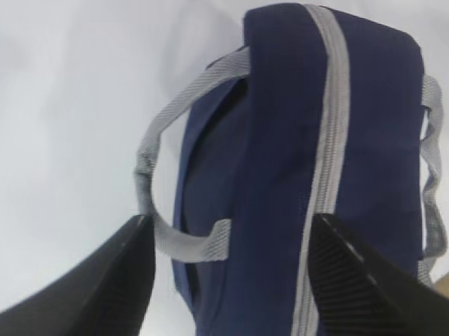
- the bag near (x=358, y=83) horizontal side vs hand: right
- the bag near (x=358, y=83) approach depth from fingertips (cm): 11
